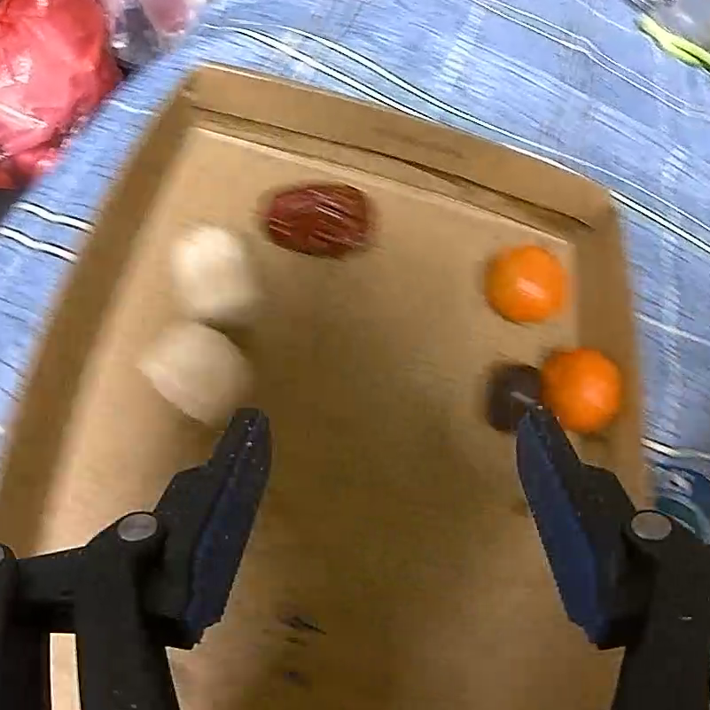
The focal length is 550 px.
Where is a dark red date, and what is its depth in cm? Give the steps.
Location: (320, 220)
Edges: (261, 220), (374, 220)
Span in pixels = 374 − 261 = 113 px
True span ≈ 4.3 cm
Depth = focal length × true span / span in pixels = 550 × 4.3 / 113 = 20.9 cm
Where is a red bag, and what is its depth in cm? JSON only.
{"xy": [15, 69], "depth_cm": 42.8}
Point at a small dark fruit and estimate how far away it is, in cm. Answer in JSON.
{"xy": [507, 395], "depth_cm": 19.6}
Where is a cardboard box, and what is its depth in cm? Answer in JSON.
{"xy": [397, 654], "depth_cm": 15.2}
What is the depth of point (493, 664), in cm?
15.8
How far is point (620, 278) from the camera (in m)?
0.23
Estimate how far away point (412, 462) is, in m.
0.19
